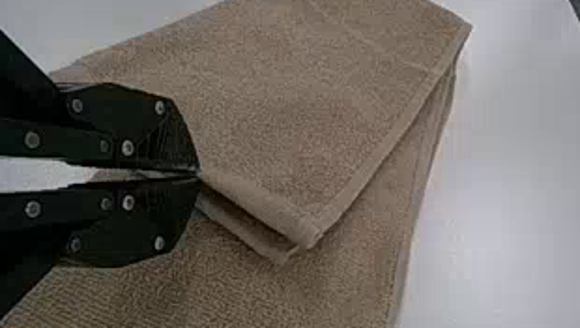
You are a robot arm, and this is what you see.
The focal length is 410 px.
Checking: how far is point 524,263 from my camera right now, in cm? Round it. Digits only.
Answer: 26
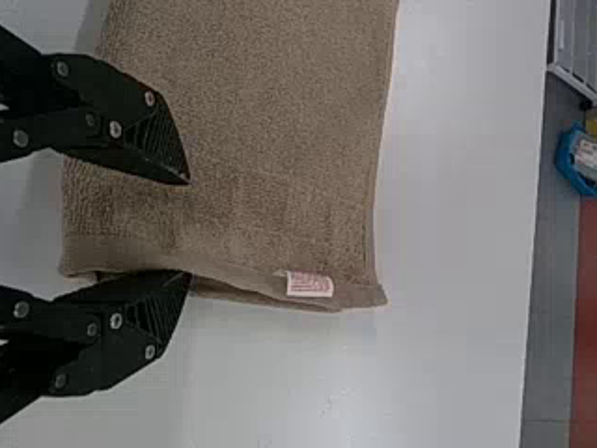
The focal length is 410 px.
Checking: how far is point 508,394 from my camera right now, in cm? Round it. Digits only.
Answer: 32
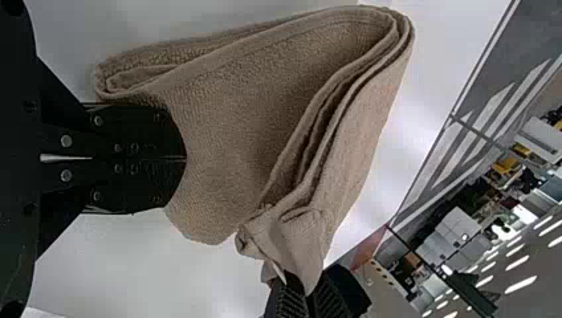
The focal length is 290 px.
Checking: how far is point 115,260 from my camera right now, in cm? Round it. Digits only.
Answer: 24
